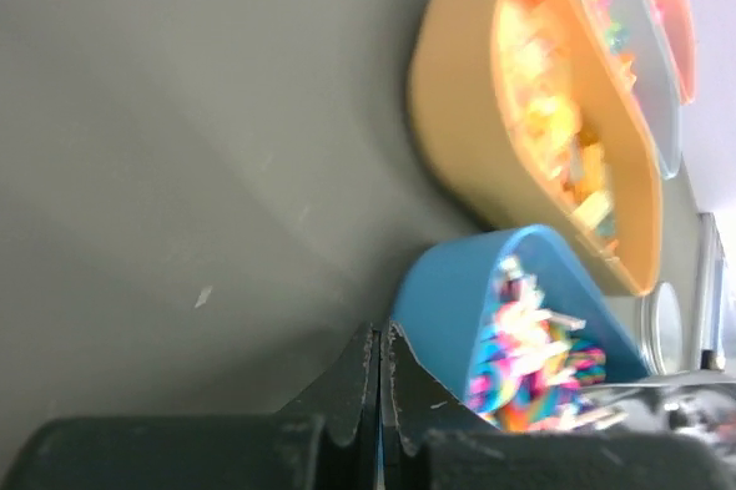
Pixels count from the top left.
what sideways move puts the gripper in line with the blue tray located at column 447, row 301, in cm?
right 2.0 centimeters
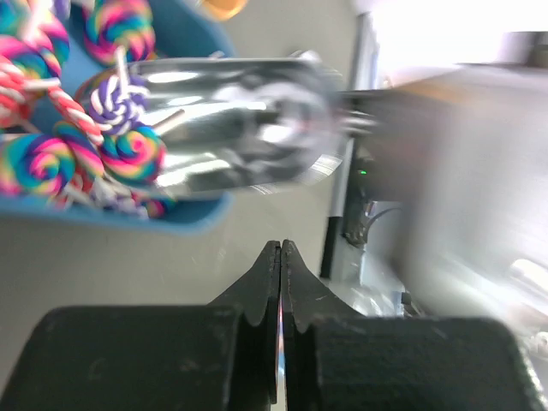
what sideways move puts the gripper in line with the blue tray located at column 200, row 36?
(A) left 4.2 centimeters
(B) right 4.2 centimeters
(A) left 4.2 centimeters
